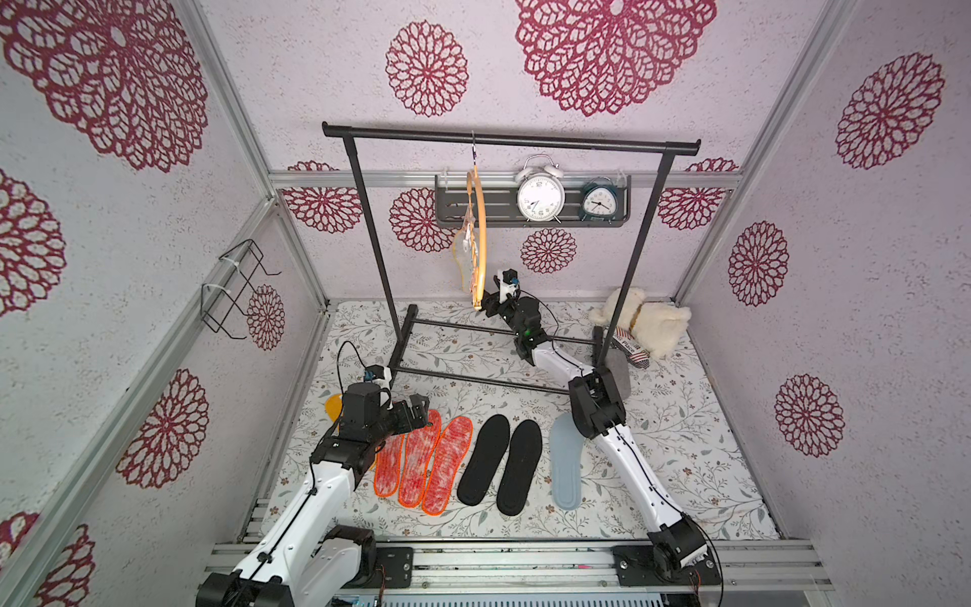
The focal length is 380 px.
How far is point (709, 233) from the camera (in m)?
1.075
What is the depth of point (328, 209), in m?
1.027
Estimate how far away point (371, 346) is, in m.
1.118
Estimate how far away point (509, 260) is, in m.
1.177
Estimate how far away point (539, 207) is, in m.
0.903
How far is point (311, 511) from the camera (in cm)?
49.5
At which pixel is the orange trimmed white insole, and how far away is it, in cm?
(450, 448), 91.4 cm
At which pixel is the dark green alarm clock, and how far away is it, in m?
(600, 199), 0.917 m
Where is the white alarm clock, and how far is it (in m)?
(540, 197), 0.888 m
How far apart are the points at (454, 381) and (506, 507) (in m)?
0.357
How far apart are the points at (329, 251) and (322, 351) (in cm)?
30.0
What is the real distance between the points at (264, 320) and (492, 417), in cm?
63.7
